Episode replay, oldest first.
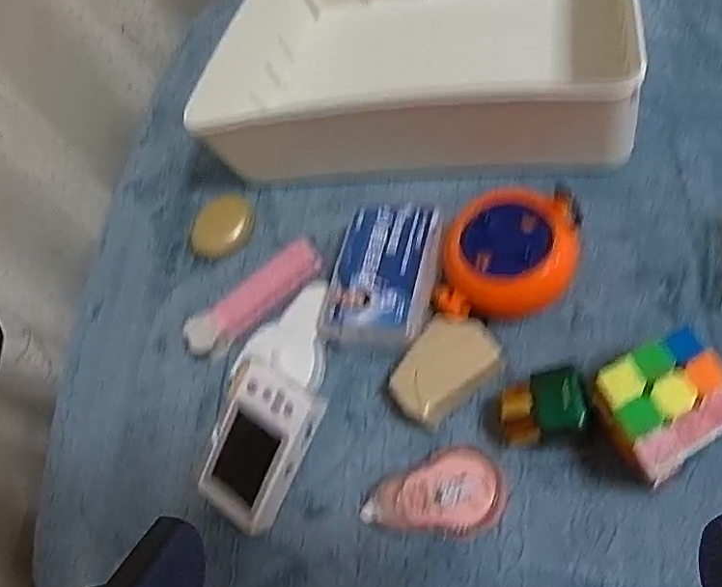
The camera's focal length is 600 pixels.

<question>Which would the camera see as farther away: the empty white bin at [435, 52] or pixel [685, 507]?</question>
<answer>the empty white bin at [435, 52]</answer>
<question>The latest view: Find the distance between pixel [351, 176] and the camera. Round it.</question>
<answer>17 inches</answer>
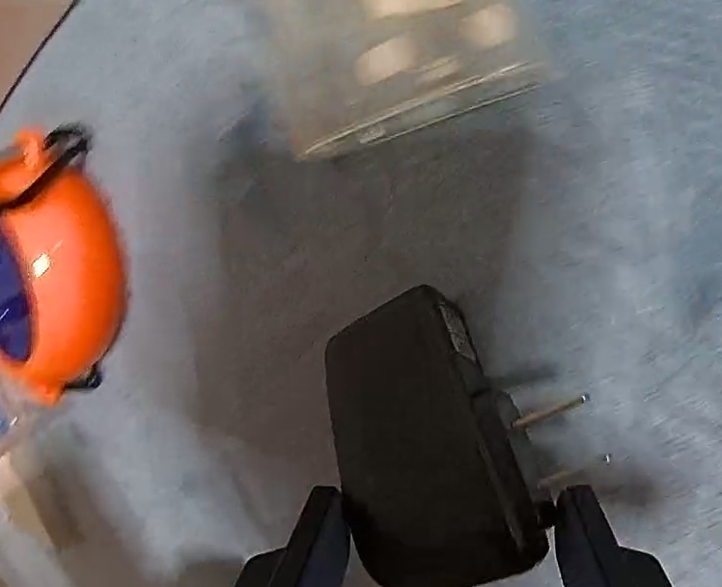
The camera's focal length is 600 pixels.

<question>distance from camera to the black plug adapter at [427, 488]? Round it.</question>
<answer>4 inches</answer>
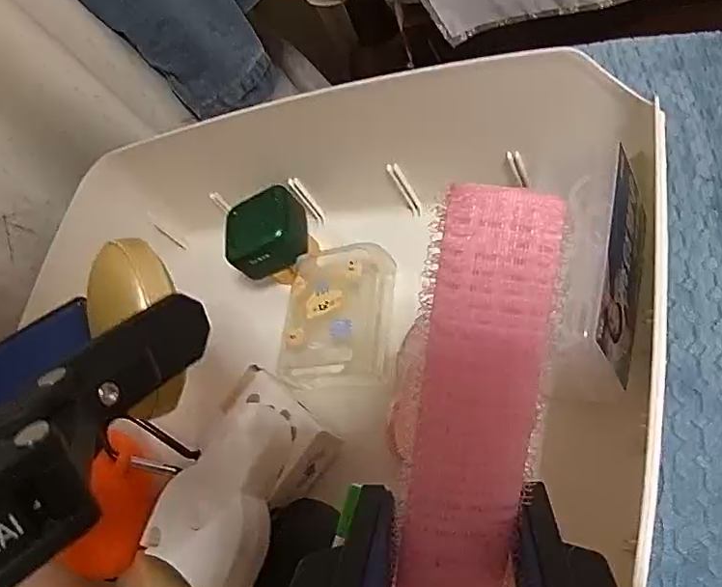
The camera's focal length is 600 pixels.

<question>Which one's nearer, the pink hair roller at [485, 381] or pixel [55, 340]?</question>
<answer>the pink hair roller at [485, 381]</answer>
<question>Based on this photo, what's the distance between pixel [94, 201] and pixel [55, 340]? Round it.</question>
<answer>7 inches</answer>
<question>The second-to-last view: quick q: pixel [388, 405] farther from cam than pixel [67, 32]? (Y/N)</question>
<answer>N</answer>
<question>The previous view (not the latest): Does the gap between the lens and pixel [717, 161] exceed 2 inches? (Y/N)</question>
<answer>Y</answer>
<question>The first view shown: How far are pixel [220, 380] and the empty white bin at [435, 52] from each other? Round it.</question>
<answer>13 inches</answer>
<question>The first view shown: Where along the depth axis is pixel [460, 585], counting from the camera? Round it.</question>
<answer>11 inches</answer>
